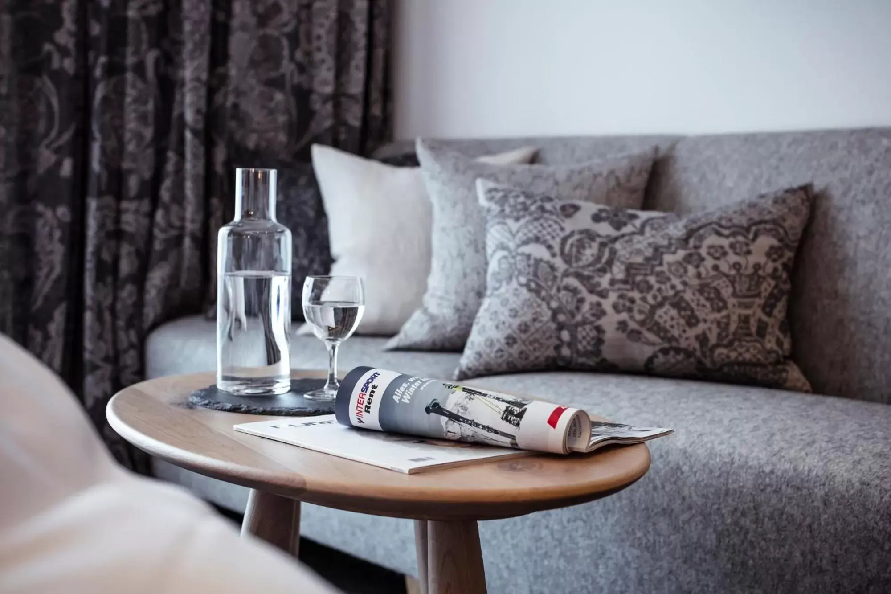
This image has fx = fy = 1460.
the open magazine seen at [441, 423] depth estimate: 64 inches.
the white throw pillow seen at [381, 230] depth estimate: 112 inches.
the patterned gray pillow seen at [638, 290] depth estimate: 93 inches.
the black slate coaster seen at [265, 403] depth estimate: 72 inches.
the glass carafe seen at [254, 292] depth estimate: 74 inches.
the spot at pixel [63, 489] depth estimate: 40 inches.
